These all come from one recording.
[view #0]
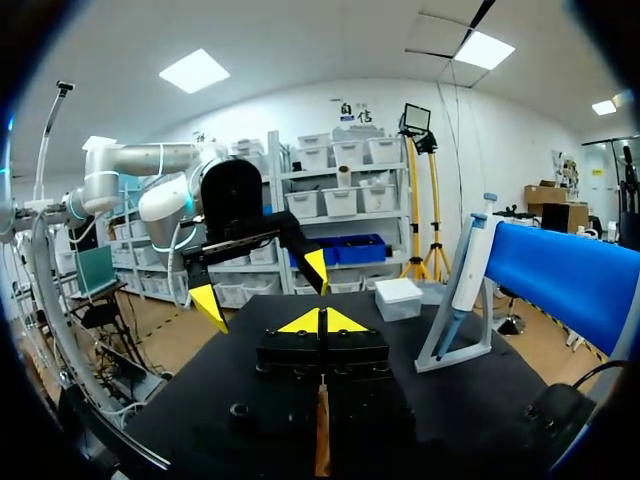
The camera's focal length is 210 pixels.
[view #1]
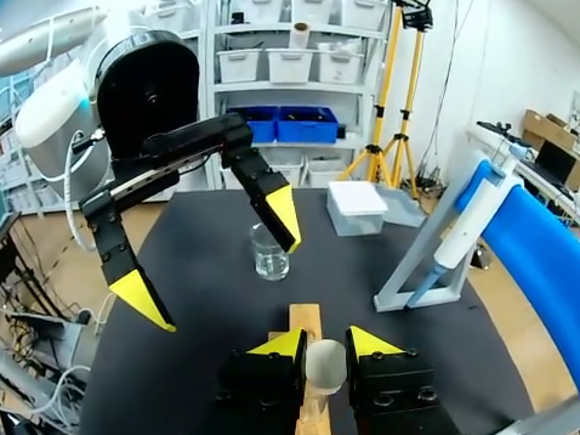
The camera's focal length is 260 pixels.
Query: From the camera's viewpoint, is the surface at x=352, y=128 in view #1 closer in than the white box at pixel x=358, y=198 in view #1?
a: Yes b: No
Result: b
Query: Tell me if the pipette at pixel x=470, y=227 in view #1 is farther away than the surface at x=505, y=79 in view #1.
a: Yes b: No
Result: b
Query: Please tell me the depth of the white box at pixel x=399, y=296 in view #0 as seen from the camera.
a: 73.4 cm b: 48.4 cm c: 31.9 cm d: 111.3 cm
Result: b
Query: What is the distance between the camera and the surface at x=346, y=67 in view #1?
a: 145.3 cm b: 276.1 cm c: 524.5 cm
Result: a
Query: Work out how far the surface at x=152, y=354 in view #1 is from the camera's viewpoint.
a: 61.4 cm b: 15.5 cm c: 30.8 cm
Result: c
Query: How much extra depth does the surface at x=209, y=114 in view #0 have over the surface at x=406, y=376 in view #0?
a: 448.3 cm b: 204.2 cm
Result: b
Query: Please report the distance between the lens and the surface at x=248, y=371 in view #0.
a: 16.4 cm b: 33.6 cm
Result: b
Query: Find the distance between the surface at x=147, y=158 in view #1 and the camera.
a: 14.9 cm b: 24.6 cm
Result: a
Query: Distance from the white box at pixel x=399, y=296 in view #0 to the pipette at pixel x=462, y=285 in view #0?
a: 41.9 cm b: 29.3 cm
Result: b
